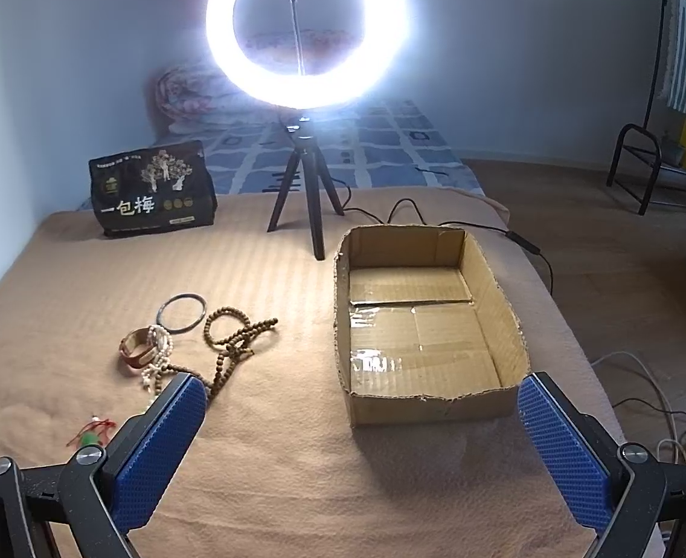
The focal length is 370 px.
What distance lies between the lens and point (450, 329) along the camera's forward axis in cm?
41.3

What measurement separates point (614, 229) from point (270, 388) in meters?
1.492

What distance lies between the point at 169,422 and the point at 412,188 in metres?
0.695

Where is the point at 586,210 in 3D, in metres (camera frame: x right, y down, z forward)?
(1.053, -0.294, 1.345)

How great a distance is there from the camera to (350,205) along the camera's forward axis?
26.39 inches

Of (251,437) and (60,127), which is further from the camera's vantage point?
(60,127)

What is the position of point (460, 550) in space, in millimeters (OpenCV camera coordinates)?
(89, 216, 225)

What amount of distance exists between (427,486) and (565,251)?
3.685 feet

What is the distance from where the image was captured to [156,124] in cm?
115.1

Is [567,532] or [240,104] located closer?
[567,532]

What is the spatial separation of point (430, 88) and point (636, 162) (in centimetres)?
131.5

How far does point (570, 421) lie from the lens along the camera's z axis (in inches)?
2.99

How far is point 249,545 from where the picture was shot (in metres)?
0.235

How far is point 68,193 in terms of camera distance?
74.2cm

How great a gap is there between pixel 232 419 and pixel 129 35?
1.219 meters

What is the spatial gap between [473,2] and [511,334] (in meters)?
1.687

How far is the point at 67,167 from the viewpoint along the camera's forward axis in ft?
2.384

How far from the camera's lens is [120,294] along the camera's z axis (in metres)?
0.483

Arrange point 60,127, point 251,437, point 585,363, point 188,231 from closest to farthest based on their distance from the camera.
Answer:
point 251,437 < point 585,363 < point 188,231 < point 60,127

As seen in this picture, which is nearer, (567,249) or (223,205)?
(223,205)

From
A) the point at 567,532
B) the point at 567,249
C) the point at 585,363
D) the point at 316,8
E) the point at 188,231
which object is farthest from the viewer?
the point at 316,8

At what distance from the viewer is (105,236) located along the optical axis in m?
0.614

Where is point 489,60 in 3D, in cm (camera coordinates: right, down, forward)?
(69.4, -104.8, 146.3)
